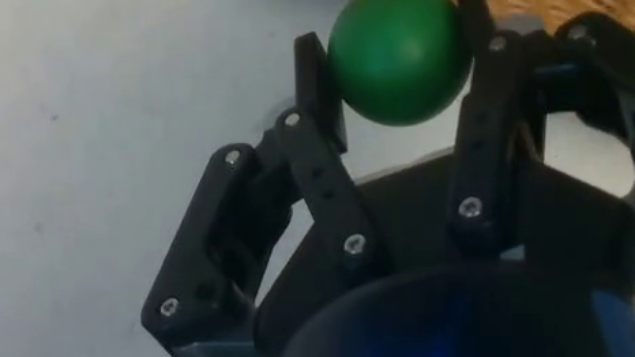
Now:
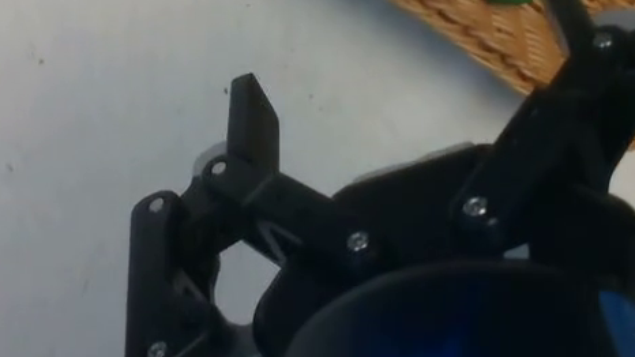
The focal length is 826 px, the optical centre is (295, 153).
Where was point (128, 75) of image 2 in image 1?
[151, 115]
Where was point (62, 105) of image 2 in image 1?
[83, 151]
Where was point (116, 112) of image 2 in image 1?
[142, 153]
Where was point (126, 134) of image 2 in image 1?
[155, 174]
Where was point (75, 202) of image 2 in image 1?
[110, 243]
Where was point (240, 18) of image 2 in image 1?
[266, 46]
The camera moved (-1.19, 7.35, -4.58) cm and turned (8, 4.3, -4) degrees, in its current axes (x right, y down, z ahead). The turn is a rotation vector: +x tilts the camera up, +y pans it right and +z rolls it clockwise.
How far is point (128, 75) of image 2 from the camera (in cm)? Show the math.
Match in image 1: (151, 115)
Lens distortion: small
Corrected for the turn = (151, 115) rotated by (-8, -4.3, 4) degrees = (85, 218)
Shift in y = 218 - 75 = 143 px
Pixels from centre = 218 - 153 = 65 px
Depth = (focal length * move down - pixels from centre * move ahead) / shift = (826 * 7.35 - 65 * (-4.58)) / 143 = (6071.1 - (-297.7)) / 143 = 6368.8 / 143 = 44.5 cm
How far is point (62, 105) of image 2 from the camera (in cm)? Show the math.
Match in image 1: (83, 151)
Lens distortion: small
Corrected for the turn = (83, 151) rotated by (-8, -4.3, 4) degrees = (10, 251)
Shift in y = 251 - 105 = 146 px
Pixels from centre = 251 - 153 = 98 px
Depth = (focal length * move down - pixels from centre * move ahead) / shift = (826 * 7.35 - 98 * (-4.58)) / 146 = (6071.1 - (-448.84)) / 146 = 6519.94 / 146 = 44.7 cm
